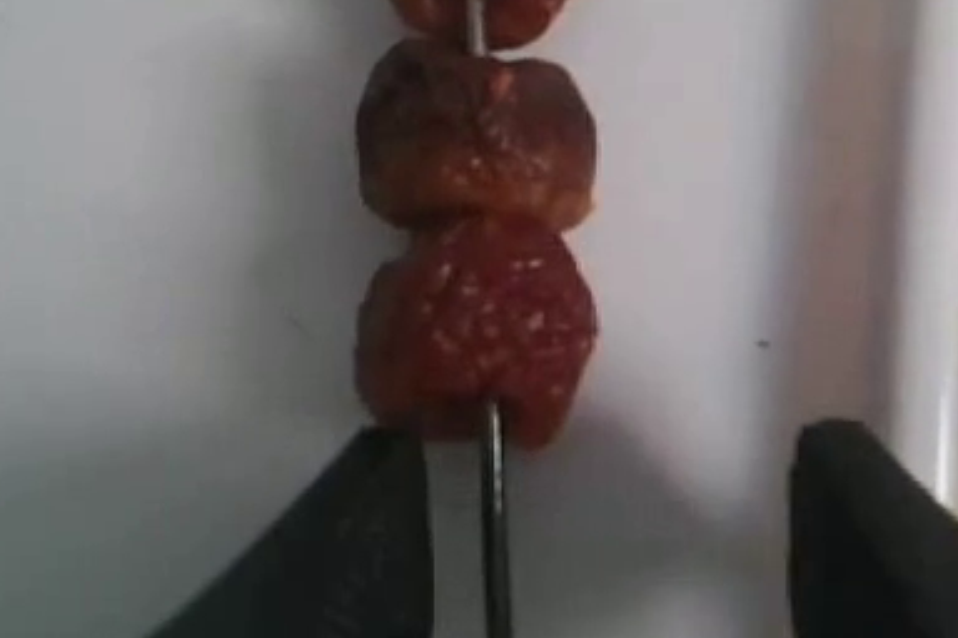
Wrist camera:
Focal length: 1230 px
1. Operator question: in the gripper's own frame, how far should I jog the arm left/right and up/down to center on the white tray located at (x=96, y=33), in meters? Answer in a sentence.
In the end effector's frame, pointing the fingers straight at the white tray located at (x=96, y=33) calls for a shift of 0.061 meters left and 0.038 meters up.
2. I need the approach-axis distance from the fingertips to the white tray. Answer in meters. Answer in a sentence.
The approach-axis offset between the TCP and the white tray is 0.044 meters.
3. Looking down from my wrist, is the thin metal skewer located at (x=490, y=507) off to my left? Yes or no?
Yes
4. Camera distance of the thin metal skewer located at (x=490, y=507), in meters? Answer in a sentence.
From the viewpoint of this photo, the thin metal skewer located at (x=490, y=507) is 0.119 meters away.
